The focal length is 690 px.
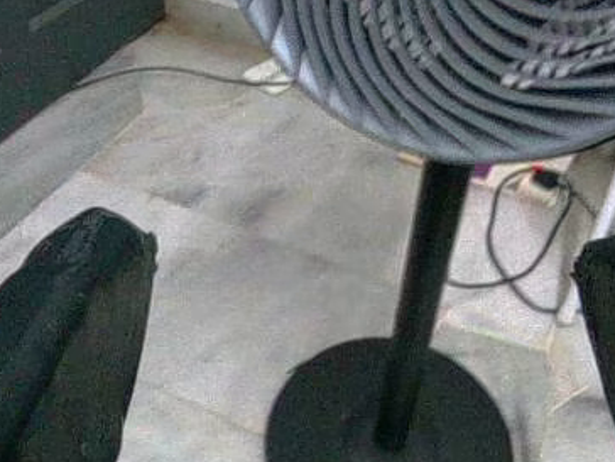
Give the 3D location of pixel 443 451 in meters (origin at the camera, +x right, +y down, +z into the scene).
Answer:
(0.156, 0.254, 0.803)

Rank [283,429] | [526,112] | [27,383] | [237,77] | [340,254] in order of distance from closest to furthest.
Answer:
[27,383]
[526,112]
[283,429]
[340,254]
[237,77]

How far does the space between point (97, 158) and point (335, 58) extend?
2.827 feet

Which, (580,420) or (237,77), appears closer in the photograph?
(580,420)

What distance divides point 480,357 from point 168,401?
0.402 meters

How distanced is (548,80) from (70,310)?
0.274 m

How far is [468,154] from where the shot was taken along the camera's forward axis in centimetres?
33.6

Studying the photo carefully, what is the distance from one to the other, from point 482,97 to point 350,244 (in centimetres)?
71.1

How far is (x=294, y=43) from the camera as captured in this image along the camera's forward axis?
1.195 ft

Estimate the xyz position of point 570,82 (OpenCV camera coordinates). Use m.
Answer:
(0.113, -0.064, 0.297)

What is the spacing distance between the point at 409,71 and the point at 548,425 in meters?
0.642

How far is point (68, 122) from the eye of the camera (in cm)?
119.9

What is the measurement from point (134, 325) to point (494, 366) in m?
0.858

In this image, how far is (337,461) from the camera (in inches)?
31.35

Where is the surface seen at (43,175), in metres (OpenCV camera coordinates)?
(-0.427, -0.089, 1.115)

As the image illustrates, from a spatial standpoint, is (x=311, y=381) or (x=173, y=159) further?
(x=173, y=159)

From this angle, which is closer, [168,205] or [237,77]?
[168,205]

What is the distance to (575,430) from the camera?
2.754 ft

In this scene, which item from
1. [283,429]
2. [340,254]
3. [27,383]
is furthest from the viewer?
[340,254]

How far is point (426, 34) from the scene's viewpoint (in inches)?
12.87

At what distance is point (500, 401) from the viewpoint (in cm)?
86.2

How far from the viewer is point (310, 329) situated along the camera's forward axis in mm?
932

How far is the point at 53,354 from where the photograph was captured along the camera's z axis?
0.218 feet
